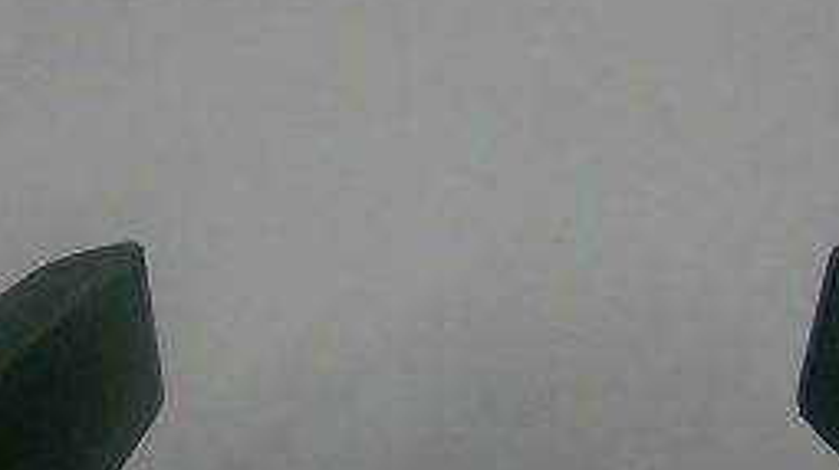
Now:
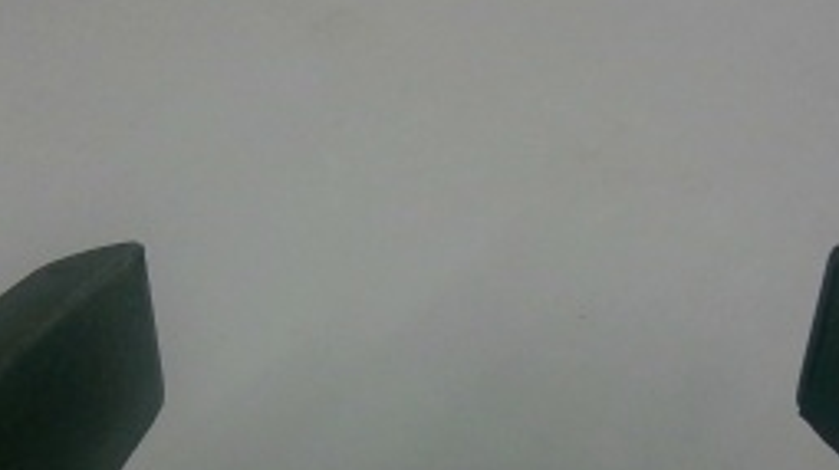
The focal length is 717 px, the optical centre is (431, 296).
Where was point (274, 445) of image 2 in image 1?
[264, 355]
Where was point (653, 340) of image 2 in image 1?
[625, 263]
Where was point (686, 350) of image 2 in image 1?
[656, 272]
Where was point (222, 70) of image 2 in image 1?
[222, 21]
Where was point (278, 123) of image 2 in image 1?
[275, 69]
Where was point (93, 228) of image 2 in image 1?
[97, 164]
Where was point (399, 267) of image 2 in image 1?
[387, 199]
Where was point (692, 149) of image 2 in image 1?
[672, 93]
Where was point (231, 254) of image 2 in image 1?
[228, 187]
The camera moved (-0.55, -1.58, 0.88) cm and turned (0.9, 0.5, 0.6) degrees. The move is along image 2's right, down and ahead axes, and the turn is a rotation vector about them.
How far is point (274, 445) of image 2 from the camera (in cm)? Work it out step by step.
Same point in image 1: (264, 355)
Lens distortion: small
Corrected for the turn = (264, 355) rotated by (-0.9, -0.5, -0.6) degrees = (258, 368)
Disparity in y = 368 - 445 = -77 px
Pixels from centre = 368 - 296 = 72 px
Depth = (focal length × move down - pixels from centre × move ahead) / disparity = (717 × (-1.58) - 72 × 0.88) / (-77) = (-1132.86 - 63.36) / (-77) = -1196.22 / (-77) = 15.5 cm
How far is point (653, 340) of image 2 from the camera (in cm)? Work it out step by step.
Same point in image 1: (625, 263)
Lens distortion: small
Corrected for the turn = (625, 263) rotated by (-0.9, -0.5, -0.6) degrees = (618, 272)
Disparity in y = 272 - 340 = -68 px
Pixels from centre = 272 - 296 = -24 px
Depth = (focal length × move down - pixels from centre × move ahead) / disparity = (717 × (-1.58) - (-24) × 0.88) / (-68) = (-1132.86 - (-21.12)) / (-68) = -1111.74 / (-68) = 16.3 cm
